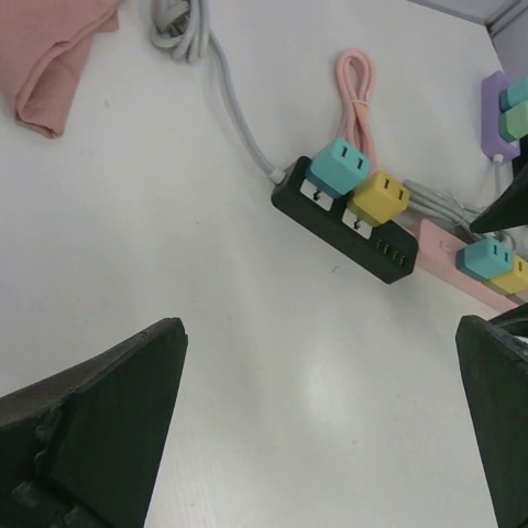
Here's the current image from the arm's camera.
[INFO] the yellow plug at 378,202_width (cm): 5
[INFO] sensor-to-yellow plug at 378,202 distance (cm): 44
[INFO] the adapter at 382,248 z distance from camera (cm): 47
